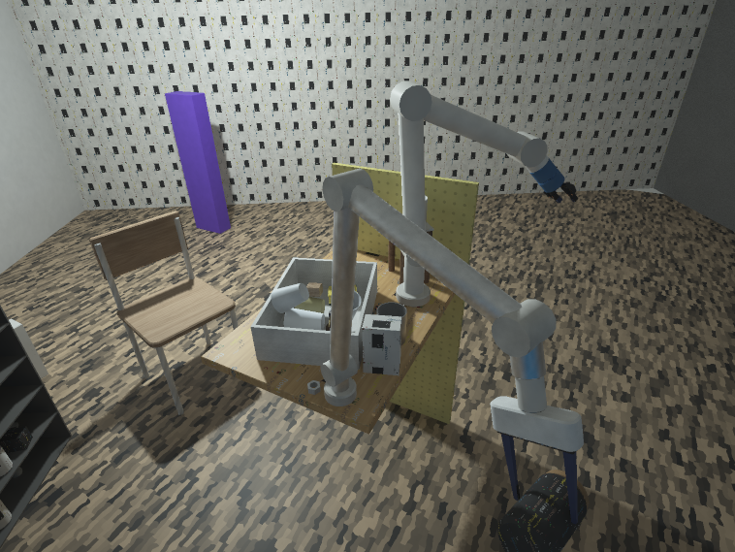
how far the box at (381, 344) from the cup at (303, 319) -> About 0.29m.
Give the depth of the box at (381, 344) relative to the camera. -> About 1.13m.
The point at (602, 350) to the jar at (541, 520), how far? -> About 2.17m.
How much distance separates the camera from the jar at (541, 520)? -> About 0.62m.
